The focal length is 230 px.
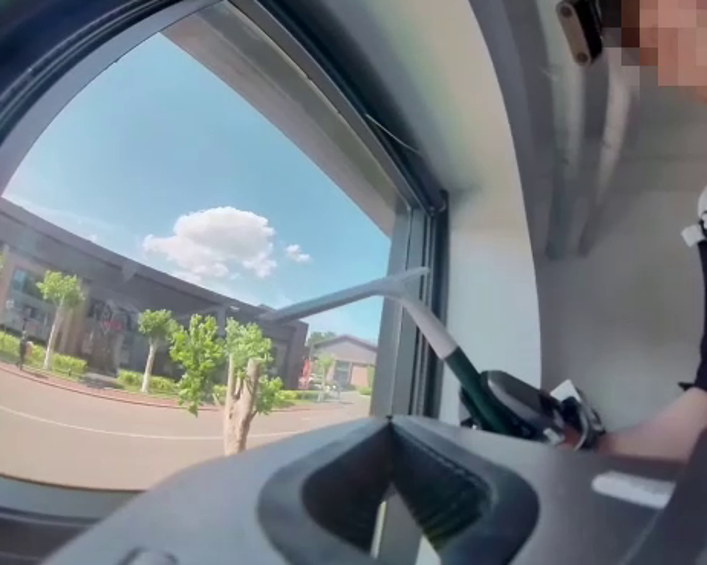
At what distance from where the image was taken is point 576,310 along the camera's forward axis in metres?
0.979

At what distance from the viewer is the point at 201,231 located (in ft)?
1.189

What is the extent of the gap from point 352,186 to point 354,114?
231mm

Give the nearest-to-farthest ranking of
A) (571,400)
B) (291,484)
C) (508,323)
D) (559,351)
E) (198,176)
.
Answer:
(291,484)
(571,400)
(198,176)
(508,323)
(559,351)

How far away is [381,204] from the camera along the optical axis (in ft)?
2.463

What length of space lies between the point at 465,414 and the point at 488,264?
1.744ft

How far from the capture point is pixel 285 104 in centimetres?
46.5

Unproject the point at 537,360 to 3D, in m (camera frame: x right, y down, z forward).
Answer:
(0.430, 0.178, 0.426)

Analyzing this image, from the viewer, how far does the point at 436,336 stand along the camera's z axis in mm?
192

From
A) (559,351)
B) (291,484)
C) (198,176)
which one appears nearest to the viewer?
(291,484)

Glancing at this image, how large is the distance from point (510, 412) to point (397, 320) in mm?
473

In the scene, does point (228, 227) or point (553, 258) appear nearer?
point (228, 227)

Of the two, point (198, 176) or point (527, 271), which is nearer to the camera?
point (198, 176)

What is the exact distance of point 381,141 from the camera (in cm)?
50.2

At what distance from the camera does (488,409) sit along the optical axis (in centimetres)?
16.7

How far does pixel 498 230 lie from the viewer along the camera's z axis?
614 mm

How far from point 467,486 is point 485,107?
2.353 ft

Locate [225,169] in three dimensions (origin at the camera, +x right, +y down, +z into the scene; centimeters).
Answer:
(-23.8, -21.1, 39.2)

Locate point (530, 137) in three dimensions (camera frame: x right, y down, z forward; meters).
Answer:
(0.627, -0.558, 0.644)

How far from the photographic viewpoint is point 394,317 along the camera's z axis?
0.641 m

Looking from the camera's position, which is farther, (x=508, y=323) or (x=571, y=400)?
(x=508, y=323)

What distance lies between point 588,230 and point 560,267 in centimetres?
28.9

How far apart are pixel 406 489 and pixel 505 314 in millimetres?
571
